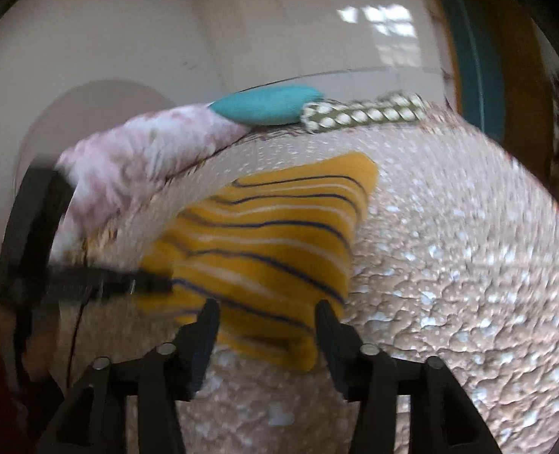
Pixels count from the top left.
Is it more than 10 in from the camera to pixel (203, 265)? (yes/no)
No.
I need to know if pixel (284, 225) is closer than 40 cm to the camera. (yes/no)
Yes.
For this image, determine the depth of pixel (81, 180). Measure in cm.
That's 45.3 cm.
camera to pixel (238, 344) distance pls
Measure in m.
0.152 m from the camera.
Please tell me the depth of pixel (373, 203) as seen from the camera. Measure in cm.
Roughly 28.8 cm from the viewpoint.
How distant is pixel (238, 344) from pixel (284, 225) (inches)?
~3.9 in
